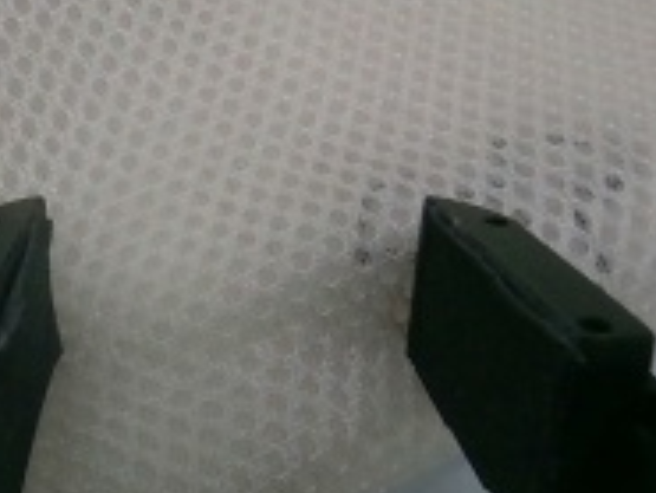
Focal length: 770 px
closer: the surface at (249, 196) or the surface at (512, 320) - the surface at (512, 320)
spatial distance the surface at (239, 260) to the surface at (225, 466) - 2.5 cm
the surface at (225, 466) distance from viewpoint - 8.9 cm
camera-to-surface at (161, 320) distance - 9.3 cm
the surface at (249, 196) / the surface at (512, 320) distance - 3.9 cm
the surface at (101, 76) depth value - 10.3 cm
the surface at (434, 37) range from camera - 13.0 cm
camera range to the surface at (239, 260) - 9.9 cm
